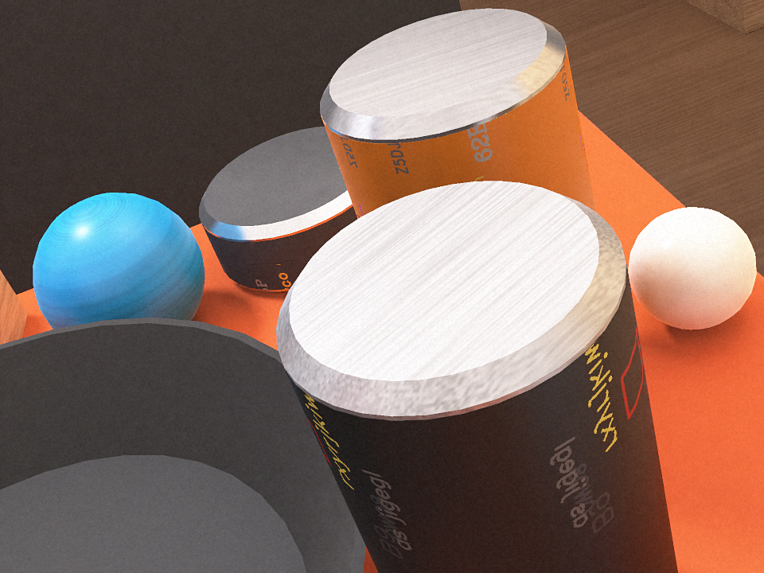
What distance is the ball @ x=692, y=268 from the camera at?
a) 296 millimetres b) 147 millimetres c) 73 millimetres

a

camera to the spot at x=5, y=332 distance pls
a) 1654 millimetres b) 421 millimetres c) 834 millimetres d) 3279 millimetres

b

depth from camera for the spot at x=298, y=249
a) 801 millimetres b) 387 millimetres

b

